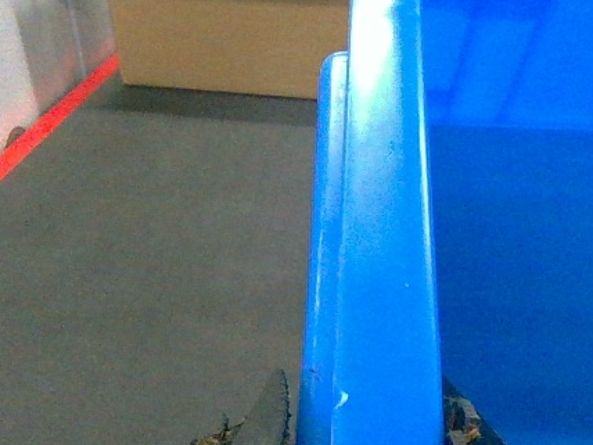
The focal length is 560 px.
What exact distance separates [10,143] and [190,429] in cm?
64.0

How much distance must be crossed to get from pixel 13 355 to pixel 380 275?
0.513m

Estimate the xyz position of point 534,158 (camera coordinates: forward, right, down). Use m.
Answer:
(0.280, 0.119, -0.032)

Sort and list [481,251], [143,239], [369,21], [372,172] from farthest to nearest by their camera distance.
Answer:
[143,239], [481,251], [369,21], [372,172]

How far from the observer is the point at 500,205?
0.896 ft

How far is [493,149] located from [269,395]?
23.1 cm

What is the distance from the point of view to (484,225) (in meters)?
0.273

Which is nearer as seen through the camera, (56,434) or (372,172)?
(372,172)

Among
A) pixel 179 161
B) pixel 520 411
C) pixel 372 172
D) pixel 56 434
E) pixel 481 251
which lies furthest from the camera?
pixel 179 161

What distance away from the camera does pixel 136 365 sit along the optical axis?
1.633 feet

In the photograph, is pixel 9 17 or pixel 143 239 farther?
pixel 9 17

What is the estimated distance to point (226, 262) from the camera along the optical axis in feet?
2.070

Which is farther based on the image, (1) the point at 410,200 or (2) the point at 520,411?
(2) the point at 520,411

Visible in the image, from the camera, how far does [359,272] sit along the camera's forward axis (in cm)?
8.5

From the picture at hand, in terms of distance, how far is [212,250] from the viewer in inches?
25.56

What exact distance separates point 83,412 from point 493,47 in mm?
403

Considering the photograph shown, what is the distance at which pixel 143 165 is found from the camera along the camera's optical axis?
0.823 metres

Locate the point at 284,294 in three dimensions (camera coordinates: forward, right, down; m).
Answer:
(0.584, -0.012, 0.075)

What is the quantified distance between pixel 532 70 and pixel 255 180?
55.4cm

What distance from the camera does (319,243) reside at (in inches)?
3.53

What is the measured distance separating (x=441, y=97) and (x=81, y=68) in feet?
3.219

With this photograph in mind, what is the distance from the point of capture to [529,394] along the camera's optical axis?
22.9 cm

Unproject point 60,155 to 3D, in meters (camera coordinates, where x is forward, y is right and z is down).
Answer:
(0.843, -0.347, -0.097)
